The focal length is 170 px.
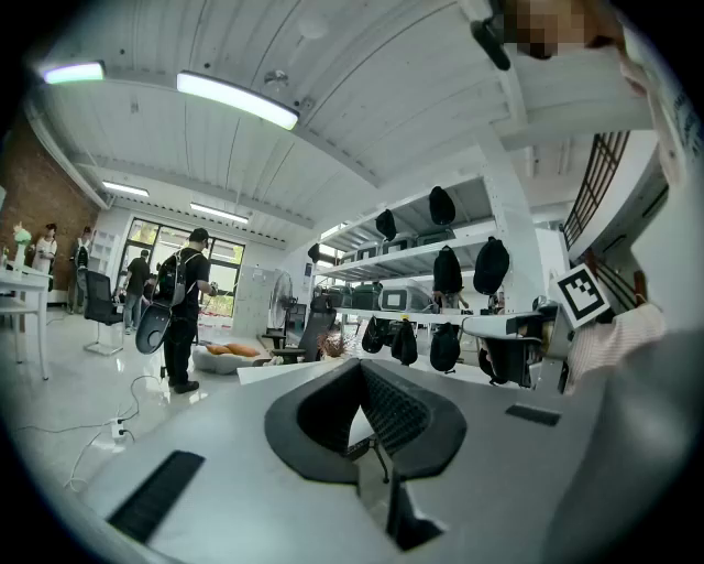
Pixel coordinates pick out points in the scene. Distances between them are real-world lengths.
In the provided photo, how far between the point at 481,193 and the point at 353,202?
2267 mm

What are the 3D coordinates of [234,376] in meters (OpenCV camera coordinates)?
(-1.541, 1.227, 1.696)

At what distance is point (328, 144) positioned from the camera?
65.18 inches

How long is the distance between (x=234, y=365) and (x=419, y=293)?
2264 mm

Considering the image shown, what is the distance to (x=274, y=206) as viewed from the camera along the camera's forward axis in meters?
3.097

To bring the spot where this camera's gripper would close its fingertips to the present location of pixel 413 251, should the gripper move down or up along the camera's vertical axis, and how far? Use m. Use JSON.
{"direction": "up", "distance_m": 0.249}

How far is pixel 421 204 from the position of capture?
1169 mm

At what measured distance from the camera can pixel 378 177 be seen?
87.42 inches

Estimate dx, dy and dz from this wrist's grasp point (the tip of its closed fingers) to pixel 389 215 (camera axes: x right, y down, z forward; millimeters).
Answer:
(266, -563, 1115)

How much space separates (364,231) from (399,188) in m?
1.148

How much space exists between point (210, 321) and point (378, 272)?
4.171m

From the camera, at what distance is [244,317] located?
372.8 centimetres

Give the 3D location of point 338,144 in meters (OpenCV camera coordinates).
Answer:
(-0.200, -1.670, 1.700)

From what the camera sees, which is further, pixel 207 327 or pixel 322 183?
pixel 207 327

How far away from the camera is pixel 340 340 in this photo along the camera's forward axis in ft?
3.192

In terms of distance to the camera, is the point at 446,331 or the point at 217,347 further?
the point at 217,347

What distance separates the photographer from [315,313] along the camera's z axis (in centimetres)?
163.0

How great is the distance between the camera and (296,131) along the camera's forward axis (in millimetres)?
1378

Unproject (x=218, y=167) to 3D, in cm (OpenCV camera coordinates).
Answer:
(-219.8, -182.6, 192.2)

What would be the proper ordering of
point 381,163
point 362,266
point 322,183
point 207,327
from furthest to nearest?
1. point 207,327
2. point 322,183
3. point 381,163
4. point 362,266

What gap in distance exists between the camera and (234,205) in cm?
284.8

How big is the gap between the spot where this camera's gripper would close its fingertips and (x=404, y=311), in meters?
1.041

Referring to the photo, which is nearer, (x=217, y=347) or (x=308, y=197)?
(x=217, y=347)

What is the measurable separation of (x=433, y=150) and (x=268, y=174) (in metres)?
2.408

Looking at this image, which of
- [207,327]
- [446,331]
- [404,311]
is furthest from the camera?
[207,327]

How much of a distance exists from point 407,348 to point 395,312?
262 mm

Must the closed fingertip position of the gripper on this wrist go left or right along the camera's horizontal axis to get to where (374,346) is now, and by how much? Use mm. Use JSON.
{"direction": "right", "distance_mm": 130}
